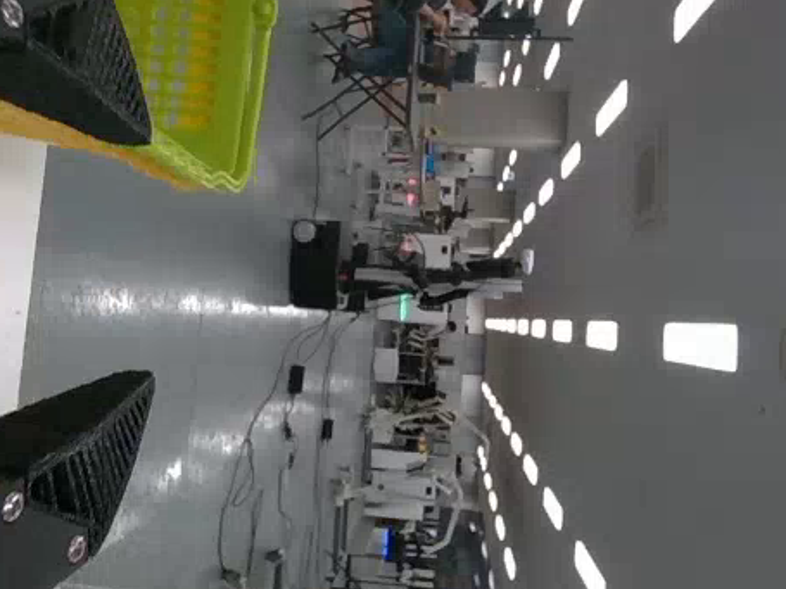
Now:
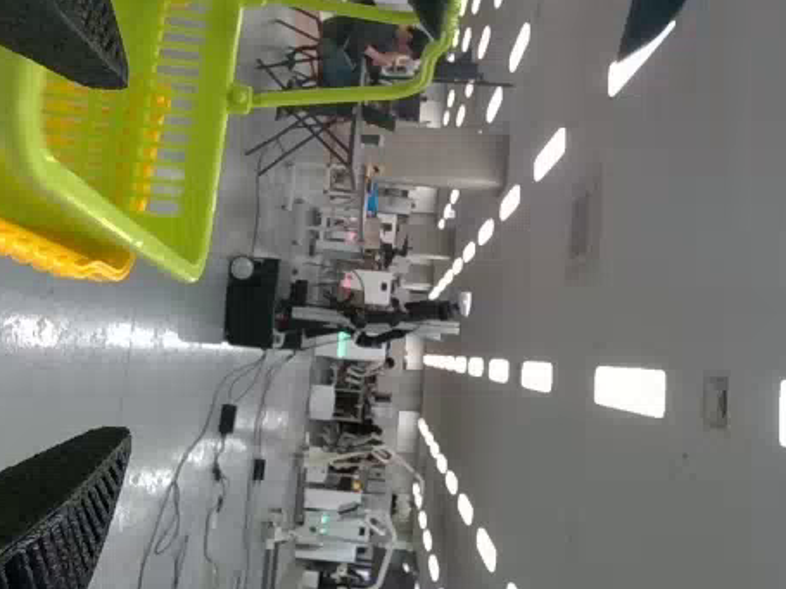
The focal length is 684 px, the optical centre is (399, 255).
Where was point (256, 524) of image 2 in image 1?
[326, 481]
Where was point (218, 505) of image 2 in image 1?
[289, 462]
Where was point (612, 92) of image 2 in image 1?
[677, 37]
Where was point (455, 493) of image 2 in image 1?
[520, 454]
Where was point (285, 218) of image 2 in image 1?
[345, 181]
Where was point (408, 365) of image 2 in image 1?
[470, 329]
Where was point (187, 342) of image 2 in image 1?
[255, 305]
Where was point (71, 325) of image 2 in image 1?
[146, 286]
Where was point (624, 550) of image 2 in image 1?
[696, 506]
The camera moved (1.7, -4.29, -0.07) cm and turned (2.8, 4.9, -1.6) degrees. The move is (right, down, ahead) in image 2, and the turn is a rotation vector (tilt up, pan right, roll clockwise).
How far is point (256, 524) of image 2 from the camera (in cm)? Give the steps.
In image 1: (326, 481)
Lens distortion: small
With the camera's turn undone = (326, 481) rotated by (-2.8, -4.9, 1.6) degrees = (257, 519)
Disparity in y = 519 - 524 = -5 px, too small to triangulate
Depth ≈ 622.2 cm
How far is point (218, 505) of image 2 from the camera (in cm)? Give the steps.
In image 1: (289, 462)
Lens distortion: small
With the camera's turn undone = (289, 462) rotated by (-2.8, -4.9, 1.6) degrees = (219, 499)
Disparity in y = 499 - 505 = -6 px, too small to triangulate
Depth ≈ 468.5 cm
